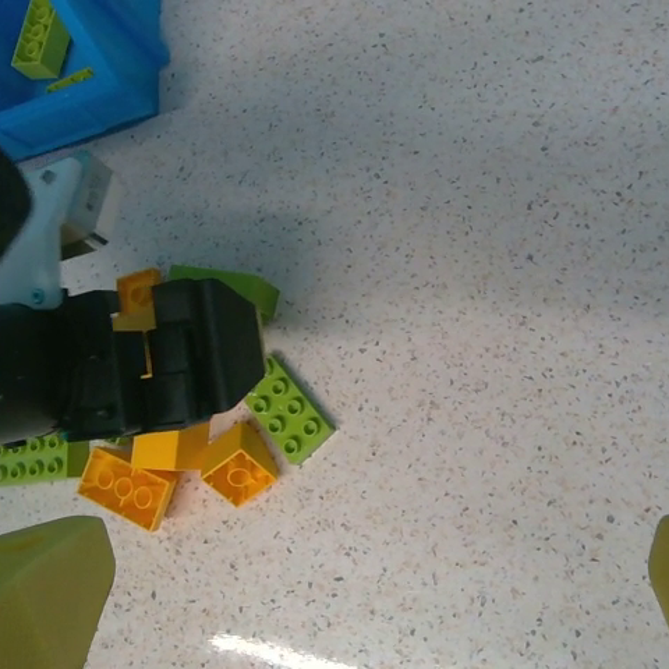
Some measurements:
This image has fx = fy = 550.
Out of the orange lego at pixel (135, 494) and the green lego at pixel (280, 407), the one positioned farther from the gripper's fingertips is the orange lego.
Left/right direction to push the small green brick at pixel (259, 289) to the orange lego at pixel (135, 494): left.
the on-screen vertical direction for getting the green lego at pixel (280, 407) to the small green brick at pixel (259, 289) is up
